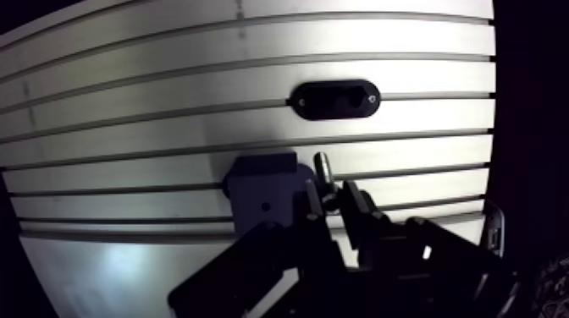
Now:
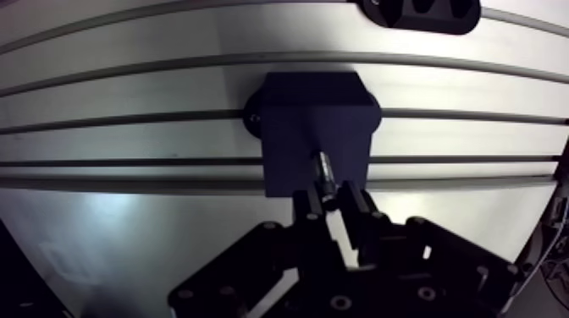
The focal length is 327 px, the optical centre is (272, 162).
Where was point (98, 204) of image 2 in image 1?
[117, 252]
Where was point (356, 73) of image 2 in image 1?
[295, 152]
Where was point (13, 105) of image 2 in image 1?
[54, 174]
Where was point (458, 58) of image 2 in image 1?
[372, 133]
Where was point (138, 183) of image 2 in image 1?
[149, 237]
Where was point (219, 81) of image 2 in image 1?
[205, 163]
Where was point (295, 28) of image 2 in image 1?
[252, 126]
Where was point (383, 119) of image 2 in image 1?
hidden
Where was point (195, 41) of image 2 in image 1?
[188, 137]
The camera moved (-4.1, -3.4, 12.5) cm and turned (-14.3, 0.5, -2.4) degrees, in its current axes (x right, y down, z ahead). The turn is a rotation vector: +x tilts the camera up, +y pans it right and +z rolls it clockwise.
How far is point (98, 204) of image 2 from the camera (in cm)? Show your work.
Match in image 1: (117, 252)
Lens distortion: too large to triangulate
Depth by eye ≈ 34.1 cm
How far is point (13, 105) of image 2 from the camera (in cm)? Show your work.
Match in image 1: (54, 174)
Lens distortion: too large to triangulate
Depth by eye ≈ 28.4 cm
